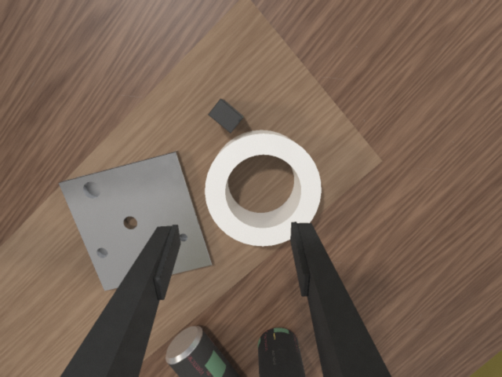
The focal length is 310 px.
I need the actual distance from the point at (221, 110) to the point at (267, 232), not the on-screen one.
around 0.129 meters
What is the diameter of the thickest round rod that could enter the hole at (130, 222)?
around 0.016 meters
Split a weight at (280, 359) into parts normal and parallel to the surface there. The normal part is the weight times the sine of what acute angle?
around 0 degrees
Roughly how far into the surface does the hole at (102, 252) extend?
around 0.007 meters
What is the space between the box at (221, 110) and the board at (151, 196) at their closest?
around 0.057 meters
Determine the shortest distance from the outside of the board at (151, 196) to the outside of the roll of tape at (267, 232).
around 0.023 meters
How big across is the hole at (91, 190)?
around 0.019 meters
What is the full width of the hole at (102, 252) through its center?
around 0.013 meters
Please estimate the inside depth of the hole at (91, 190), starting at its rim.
around 0.009 meters
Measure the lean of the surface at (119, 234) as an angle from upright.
around 90 degrees
